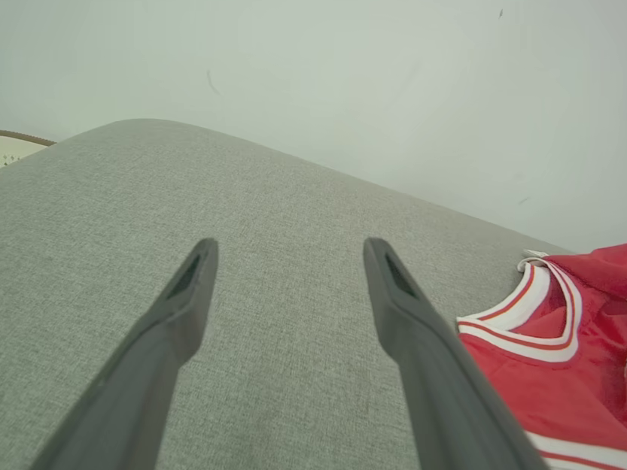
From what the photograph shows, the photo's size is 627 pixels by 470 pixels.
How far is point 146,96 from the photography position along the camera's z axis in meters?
0.584

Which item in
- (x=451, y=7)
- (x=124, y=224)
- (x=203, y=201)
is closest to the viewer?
(x=124, y=224)

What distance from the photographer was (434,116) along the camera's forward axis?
566 mm

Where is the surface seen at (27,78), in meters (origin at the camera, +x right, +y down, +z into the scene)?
(-0.508, -0.277, 0.585)

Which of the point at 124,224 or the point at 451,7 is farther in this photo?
the point at 451,7

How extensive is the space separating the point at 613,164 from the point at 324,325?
59.5 centimetres

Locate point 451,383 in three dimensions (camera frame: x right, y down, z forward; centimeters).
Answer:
(2.3, 2.5, 6.6)

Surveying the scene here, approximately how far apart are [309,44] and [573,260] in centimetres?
42.8

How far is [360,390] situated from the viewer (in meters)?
0.201

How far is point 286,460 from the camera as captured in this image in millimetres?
166

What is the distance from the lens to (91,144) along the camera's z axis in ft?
1.120

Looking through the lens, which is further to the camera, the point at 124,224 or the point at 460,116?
the point at 460,116

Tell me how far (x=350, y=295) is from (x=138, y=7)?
0.555 m

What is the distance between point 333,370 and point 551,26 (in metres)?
0.555

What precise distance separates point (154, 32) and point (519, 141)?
1.928ft

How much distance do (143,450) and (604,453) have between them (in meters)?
0.214

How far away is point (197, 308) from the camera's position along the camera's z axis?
0.085m

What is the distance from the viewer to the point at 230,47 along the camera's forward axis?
0.538 m

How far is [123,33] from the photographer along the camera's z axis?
21.17 inches

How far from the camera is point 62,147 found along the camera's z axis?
33.5 cm

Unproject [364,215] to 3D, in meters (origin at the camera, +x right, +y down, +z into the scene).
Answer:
(0.047, -0.018, 0.353)

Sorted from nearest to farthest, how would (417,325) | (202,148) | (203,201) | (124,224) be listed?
(417,325) → (124,224) → (203,201) → (202,148)

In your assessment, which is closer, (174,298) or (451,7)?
(174,298)
